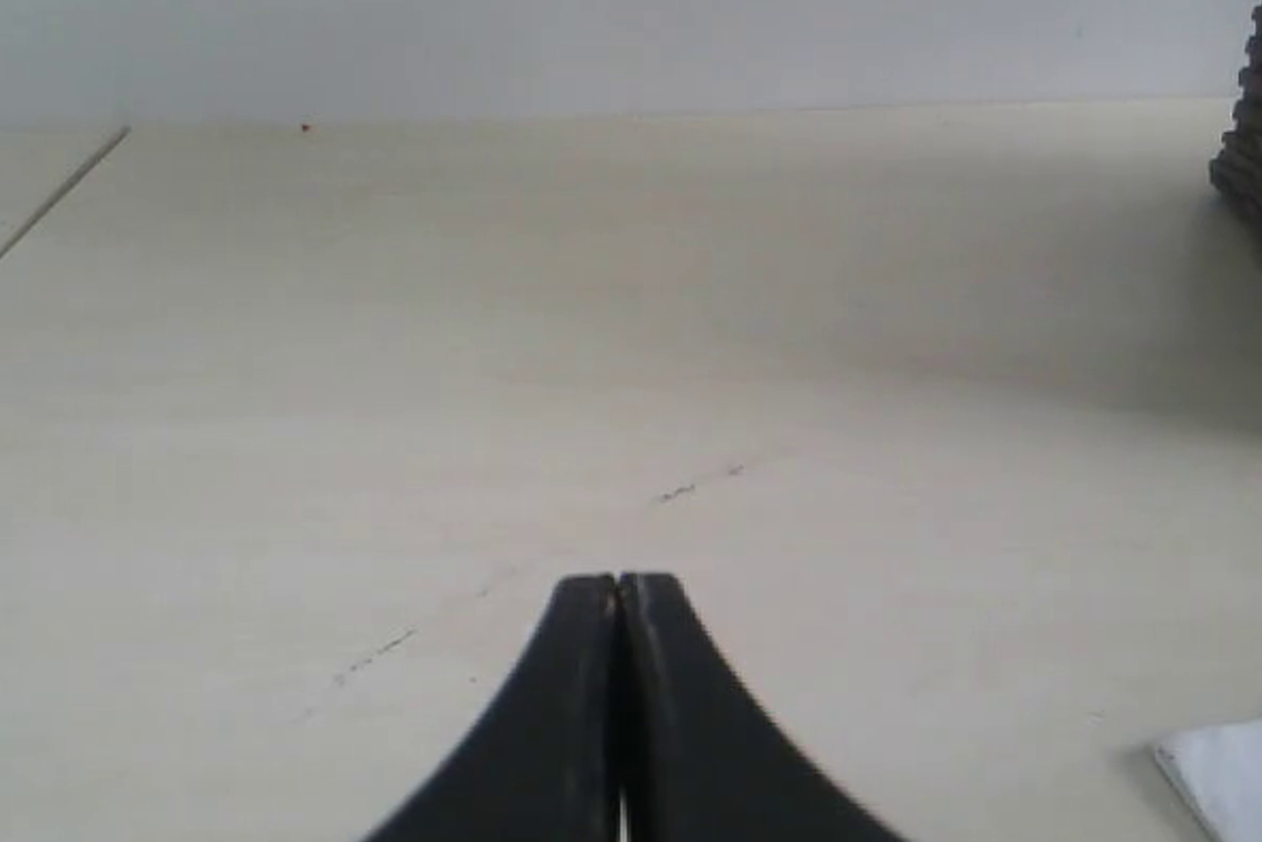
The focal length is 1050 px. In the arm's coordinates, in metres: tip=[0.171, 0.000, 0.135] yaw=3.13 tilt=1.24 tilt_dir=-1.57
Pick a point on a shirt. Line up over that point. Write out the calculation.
Shirt: at (1239, 783)
Spot straight below the gripper: below the picture
Offset right in the picture ≈ 0.152 m
Offset up in the picture ≈ 0.067 m
Picture right, in the arm's axes = (cos(yaw), sin(yaw)) = (cos(3.13), sin(3.13)) = (-1.000, 0.012)
Picture up, in the arm's axes = (-sin(yaw), cos(yaw)) = (-0.012, -1.000)
Move = offset right × picture right + offset up × picture up = 0.152 × (-1.000, 0.012) + 0.067 × (-0.012, -1.000) = (-0.153, -0.065) m
New position = tip + move = (0.171, 0.000) + (-0.153, -0.065) = (0.018, -0.065) m
Distance to move = √((-0.153)² + (-0.065)²) = 0.166 m
Lined up to begin with (within 0.02 m)? 0.166 ≥ 0.02, so no
